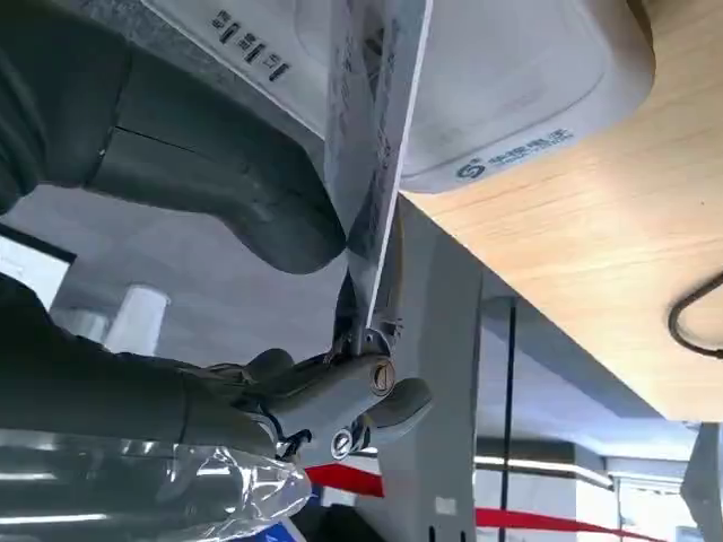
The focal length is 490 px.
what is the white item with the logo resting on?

It looks to be resting at least partly on the light wood tabletop.

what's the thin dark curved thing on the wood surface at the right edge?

It looks like a loop of dark cable or cord.

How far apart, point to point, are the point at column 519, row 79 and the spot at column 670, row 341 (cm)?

28.0 centimetres

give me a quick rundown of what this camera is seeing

A dark robotic hand is at a thin, translucent printed sheet or packet, seen nearly edge-on. Behind it is a light wood tabletop with a white rounded-corner item carrying a logo and a dark cable. The view is turned on its side, with a red strip and a bright indoor space in the background.

